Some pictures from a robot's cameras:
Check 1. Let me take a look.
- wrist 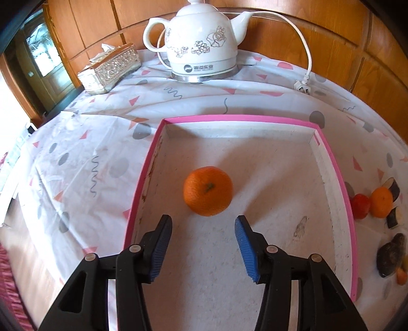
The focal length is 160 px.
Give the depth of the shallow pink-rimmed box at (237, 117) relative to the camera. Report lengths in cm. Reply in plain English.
The image puts the shallow pink-rimmed box at (237, 117) at a depth of 15.6 cm.

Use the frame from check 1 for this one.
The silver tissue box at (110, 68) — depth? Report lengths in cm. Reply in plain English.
Seen from the camera, the silver tissue box at (110, 68) lies at a depth of 28.1 cm.

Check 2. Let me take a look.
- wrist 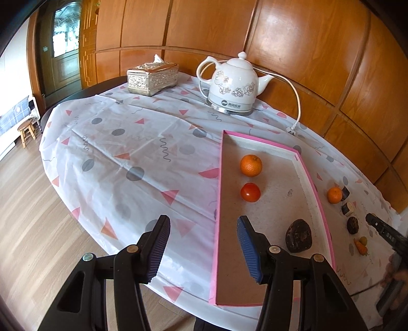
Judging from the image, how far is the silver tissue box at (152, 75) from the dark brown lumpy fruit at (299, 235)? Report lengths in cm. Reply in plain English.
The actual distance between the silver tissue box at (152, 75) and the dark brown lumpy fruit at (299, 235) is close to 53.7 cm.

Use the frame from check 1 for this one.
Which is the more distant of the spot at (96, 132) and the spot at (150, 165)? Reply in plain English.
Between the spot at (96, 132) and the spot at (150, 165), the more distant from the lens is the spot at (96, 132).

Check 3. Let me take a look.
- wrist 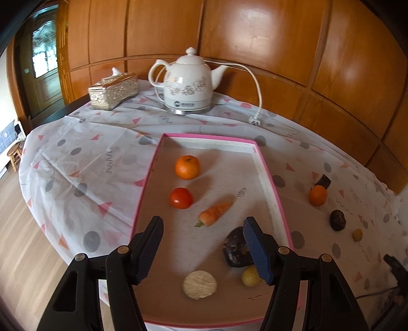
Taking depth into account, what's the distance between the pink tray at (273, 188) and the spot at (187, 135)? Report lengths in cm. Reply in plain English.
The distance separating the pink tray at (273, 188) and the spot at (187, 135) is roughly 17.9 cm.

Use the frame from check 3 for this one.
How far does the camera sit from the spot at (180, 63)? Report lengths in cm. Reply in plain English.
The spot at (180, 63) lies at roughly 33.6 cm from the camera.

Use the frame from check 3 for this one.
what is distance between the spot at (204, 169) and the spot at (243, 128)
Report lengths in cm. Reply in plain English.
The 3D distance between the spot at (204, 169) and the spot at (243, 128) comes to 15.4 cm.

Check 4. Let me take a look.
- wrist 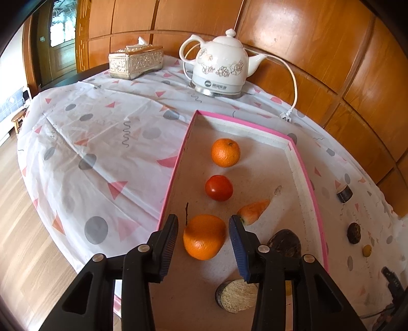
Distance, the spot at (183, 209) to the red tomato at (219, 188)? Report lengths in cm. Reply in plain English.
The distance of the spot at (183, 209) from the red tomato at (219, 188) is about 4.5 cm.

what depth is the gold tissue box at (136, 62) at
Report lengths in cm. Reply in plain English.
From where the picture was taken, the gold tissue box at (136, 62) is about 34.6 cm away.

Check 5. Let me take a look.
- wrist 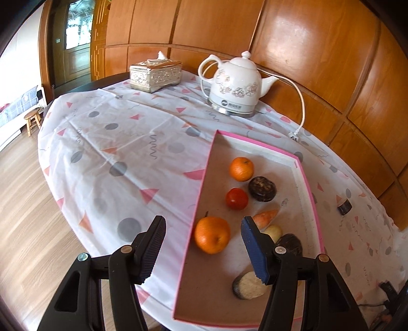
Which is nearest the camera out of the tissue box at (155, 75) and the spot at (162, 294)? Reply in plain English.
Looking at the tissue box at (155, 75) and the spot at (162, 294), the camera sits closer to the spot at (162, 294).

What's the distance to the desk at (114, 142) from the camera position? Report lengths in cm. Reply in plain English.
The desk at (114, 142) has a depth from the camera of 25.2 cm.

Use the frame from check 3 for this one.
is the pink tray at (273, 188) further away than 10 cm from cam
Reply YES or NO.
YES.

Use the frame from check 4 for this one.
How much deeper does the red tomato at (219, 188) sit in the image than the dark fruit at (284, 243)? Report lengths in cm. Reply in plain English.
Relative to the camera, the red tomato at (219, 188) is deeper than the dark fruit at (284, 243) by 3.5 cm.

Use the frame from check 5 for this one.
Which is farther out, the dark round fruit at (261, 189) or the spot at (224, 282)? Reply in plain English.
Depth comparison of the dark round fruit at (261, 189) and the spot at (224, 282): the farther is the dark round fruit at (261, 189).

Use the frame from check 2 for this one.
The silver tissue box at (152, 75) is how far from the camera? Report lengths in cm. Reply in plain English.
Along the camera's viewing axis, the silver tissue box at (152, 75) is 39.6 cm out.

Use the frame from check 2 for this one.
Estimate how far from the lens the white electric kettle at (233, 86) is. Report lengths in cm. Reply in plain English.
Relative to the camera, the white electric kettle at (233, 86) sits at a depth of 36.3 cm.

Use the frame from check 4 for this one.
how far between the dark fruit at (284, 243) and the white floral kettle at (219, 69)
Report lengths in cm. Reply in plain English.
The real-world distance between the dark fruit at (284, 243) and the white floral kettle at (219, 69) is approximately 36.7 cm.

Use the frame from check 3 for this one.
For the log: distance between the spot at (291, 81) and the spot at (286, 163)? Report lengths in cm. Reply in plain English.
Measured in 3D, the distance from the spot at (291, 81) to the spot at (286, 163) is 28.1 cm.

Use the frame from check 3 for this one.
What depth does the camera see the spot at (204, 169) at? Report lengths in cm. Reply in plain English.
Measured from the camera, the spot at (204, 169) is 26.5 cm away.

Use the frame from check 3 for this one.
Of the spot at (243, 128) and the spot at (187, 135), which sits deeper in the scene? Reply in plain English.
Comparing the spot at (243, 128) with the spot at (187, 135), the object at greater depth is the spot at (243, 128).

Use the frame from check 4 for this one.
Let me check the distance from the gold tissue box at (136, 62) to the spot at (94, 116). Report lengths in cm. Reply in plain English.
The Euclidean distance from the gold tissue box at (136, 62) to the spot at (94, 116) measures 25.2 cm.

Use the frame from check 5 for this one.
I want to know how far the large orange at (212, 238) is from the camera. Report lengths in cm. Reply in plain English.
The distance between the lens and the large orange at (212, 238) is 14.2 cm.

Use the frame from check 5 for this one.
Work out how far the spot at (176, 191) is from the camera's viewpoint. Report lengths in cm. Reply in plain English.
The depth of the spot at (176, 191) is 21.1 cm.

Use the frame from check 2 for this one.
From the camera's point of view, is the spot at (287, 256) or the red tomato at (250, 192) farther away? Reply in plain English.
Between the red tomato at (250, 192) and the spot at (287, 256), the greater distance from the camera belongs to the red tomato at (250, 192).

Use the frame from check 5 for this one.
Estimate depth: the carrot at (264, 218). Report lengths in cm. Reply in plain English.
The camera is separated from the carrot at (264, 218) by 18.3 cm.

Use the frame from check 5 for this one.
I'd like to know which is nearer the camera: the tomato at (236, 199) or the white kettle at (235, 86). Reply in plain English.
When the tomato at (236, 199) and the white kettle at (235, 86) are compared by distance to the camera, the closer is the tomato.

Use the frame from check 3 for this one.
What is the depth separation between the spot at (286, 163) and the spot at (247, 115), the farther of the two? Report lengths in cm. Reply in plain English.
The camera's distance to the spot at (247, 115) is greater than its distance to the spot at (286, 163) by 13.0 cm.

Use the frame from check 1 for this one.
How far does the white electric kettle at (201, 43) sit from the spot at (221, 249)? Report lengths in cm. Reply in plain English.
The segment joining the spot at (221, 249) and the white electric kettle at (201, 43) has a length of 29.3 cm.

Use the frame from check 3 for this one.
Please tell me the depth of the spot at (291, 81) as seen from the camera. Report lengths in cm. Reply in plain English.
The spot at (291, 81) sits 35.9 cm from the camera.

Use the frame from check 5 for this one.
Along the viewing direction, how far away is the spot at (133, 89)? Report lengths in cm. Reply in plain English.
The spot at (133, 89) lies at roughly 44.0 cm from the camera.

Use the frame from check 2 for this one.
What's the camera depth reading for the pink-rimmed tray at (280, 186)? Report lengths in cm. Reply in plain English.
Judging by eye, the pink-rimmed tray at (280, 186) is 26.0 cm from the camera.

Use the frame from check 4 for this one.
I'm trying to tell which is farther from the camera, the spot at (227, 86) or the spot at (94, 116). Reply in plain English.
Between the spot at (227, 86) and the spot at (94, 116), the more distant from the lens is the spot at (227, 86).

